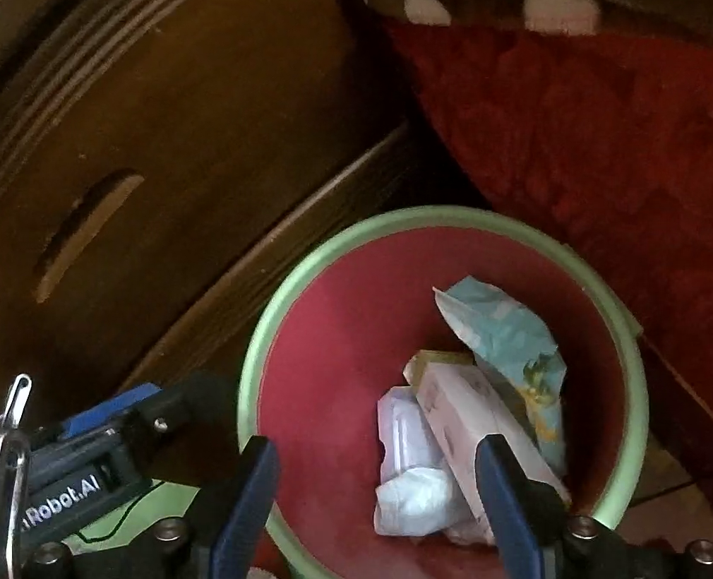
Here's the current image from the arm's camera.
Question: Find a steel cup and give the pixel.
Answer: I'd need a view that shows the steel cup, and this one doesn't.

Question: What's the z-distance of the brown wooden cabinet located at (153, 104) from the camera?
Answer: 17.7 centimeters

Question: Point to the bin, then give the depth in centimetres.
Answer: (276, 310), 27.5 centimeters

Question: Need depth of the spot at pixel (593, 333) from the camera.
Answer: 21.5 centimeters

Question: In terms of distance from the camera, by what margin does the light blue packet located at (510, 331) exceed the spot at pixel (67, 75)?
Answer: 11.6 centimeters

